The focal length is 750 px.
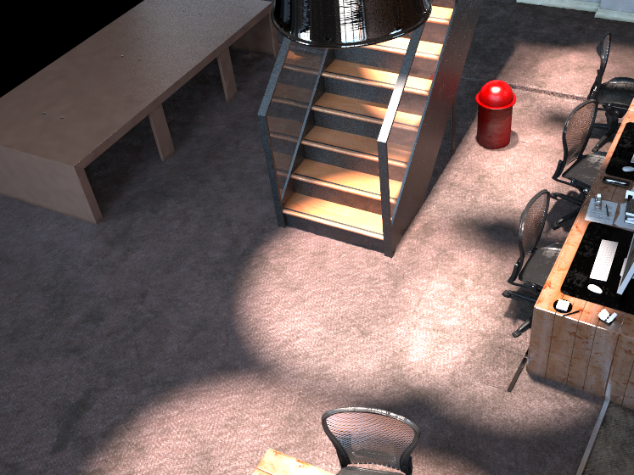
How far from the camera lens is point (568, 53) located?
9200 millimetres

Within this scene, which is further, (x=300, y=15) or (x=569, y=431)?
(x=569, y=431)

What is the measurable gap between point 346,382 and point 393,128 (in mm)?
2080

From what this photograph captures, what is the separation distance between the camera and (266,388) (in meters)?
5.91

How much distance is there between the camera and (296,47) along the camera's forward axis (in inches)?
263

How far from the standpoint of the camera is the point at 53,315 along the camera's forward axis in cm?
675

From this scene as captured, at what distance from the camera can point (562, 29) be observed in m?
9.65

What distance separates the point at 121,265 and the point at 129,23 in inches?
144

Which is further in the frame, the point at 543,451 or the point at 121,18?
the point at 121,18

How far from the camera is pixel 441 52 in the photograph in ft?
22.1

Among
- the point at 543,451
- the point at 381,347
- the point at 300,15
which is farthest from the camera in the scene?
the point at 381,347

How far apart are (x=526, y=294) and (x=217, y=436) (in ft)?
8.96

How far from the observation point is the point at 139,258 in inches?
283

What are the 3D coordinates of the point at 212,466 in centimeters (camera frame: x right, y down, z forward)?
(-74, 164, 544)

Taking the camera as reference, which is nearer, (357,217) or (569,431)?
(569,431)

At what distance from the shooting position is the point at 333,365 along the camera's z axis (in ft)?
19.7

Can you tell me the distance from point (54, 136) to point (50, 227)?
905 mm

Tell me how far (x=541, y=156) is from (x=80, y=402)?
5.00 m

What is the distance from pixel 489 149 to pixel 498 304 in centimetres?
223

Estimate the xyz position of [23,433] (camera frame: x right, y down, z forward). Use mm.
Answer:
(-2225, 1485, 5851)

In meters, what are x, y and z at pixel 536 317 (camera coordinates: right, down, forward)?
(1.57, 0.57, 5.31)

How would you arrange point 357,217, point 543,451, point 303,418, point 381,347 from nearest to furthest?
point 543,451
point 303,418
point 381,347
point 357,217

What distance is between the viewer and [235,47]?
10.1m
